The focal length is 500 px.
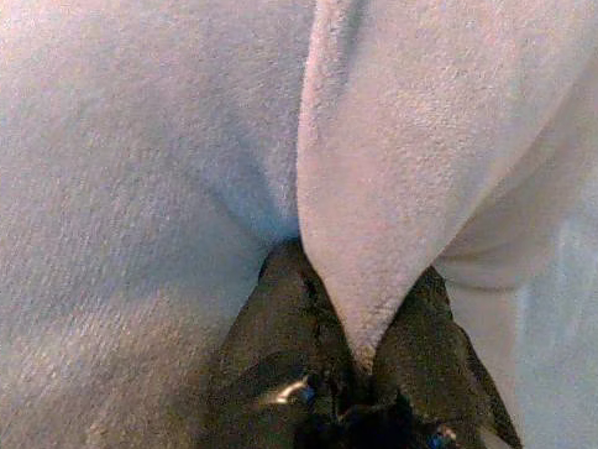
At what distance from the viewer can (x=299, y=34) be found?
2.99 inches

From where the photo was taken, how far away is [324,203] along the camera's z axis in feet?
0.246

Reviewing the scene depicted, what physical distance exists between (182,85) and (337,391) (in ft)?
0.159

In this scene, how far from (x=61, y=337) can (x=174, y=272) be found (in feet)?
0.059

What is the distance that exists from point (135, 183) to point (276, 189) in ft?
0.071

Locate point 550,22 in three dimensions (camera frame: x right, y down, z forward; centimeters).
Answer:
(4.0, -3.2, 7.9)

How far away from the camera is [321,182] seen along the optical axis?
0.247ft

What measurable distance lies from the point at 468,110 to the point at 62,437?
71mm

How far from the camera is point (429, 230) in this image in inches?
2.75

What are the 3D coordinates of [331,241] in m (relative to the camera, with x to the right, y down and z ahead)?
(0.005, 0.003, 0.074)

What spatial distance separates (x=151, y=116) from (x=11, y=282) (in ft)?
0.097

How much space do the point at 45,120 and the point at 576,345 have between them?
184 millimetres

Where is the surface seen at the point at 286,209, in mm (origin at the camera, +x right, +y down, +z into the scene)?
(-2, -2, 81)

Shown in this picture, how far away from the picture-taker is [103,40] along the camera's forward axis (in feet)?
0.236

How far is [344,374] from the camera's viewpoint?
6.3cm

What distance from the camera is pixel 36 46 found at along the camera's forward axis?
0.234 feet

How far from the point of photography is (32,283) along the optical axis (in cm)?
6.7

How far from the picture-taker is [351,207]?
0.073m
